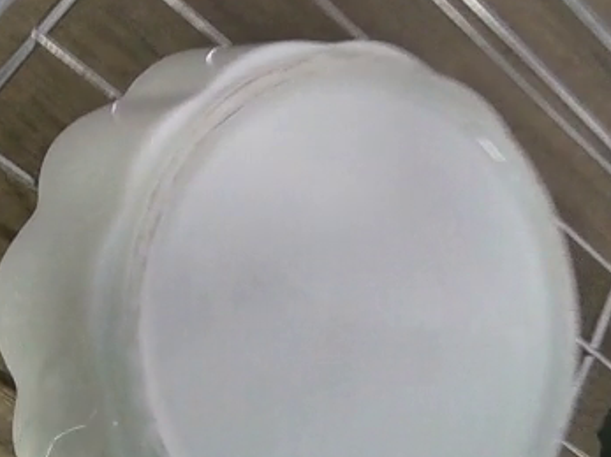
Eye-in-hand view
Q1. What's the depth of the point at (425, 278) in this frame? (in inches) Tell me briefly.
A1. The point at (425, 278) has a depth from the camera of 5.9 inches.

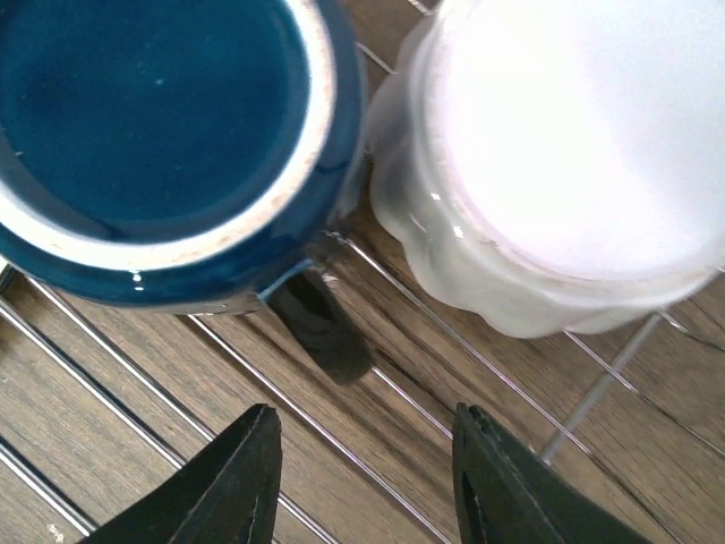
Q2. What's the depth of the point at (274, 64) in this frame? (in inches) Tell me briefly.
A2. The point at (274, 64) has a depth from the camera of 3.3 inches.

